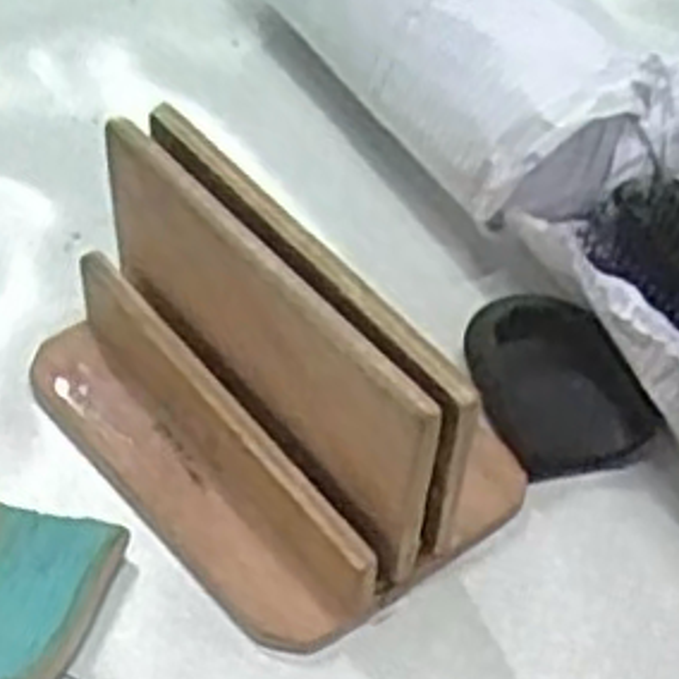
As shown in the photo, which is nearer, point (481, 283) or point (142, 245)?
point (142, 245)

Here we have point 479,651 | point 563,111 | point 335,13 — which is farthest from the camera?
point 335,13

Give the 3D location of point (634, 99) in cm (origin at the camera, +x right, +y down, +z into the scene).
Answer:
(13.5, -10.9, 63.5)

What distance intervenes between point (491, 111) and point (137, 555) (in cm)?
25.5

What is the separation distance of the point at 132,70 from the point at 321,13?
121mm

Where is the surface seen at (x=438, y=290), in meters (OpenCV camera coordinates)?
(0.049, -0.024, 0.669)

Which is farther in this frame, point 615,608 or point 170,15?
point 170,15

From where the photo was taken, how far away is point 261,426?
545mm

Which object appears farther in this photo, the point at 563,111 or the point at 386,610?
the point at 563,111

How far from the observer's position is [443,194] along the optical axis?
66.0 centimetres

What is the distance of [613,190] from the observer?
65.0 cm

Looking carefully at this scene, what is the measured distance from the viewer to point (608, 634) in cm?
53.3

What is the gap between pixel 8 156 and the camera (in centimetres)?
70.2

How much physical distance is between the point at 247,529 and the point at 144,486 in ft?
0.166

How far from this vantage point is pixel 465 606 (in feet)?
1.789

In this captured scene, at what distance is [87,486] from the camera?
22.30 inches

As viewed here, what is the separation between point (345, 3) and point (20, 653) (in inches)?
14.42

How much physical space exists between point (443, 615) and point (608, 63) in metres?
0.269

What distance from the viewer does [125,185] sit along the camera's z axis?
22.31 inches

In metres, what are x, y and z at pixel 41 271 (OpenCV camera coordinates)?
(-0.144, -0.033, 0.645)

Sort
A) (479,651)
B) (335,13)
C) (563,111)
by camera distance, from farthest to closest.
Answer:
(335,13), (563,111), (479,651)

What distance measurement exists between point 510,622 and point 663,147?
24.3 cm

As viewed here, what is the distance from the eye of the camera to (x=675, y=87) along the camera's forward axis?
25.18 inches
